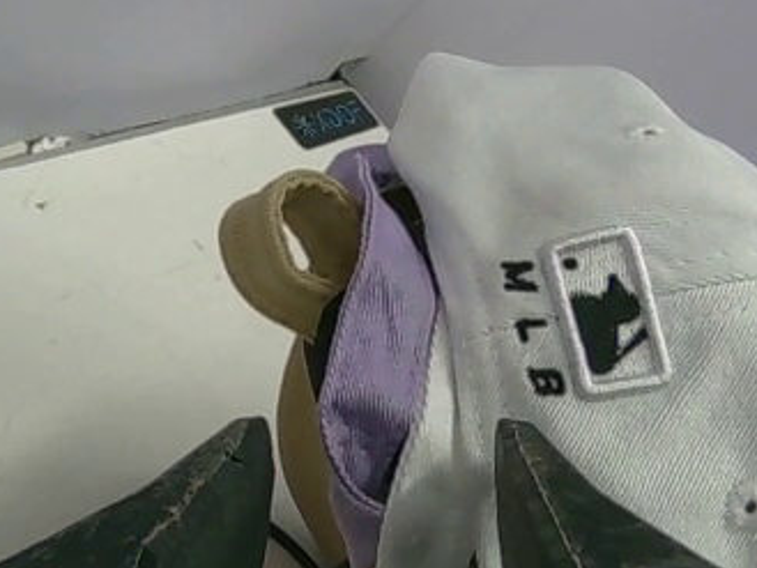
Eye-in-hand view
Suppose the image is rotated so its right edge becomes the top edge. Would the white hat at pixel x=707, y=401 be below or above the lavender hat at pixel x=387, y=329? above
Which way should the white hat at pixel x=707, y=401 slide to reach the nearer side edge of the photo, left or right? right
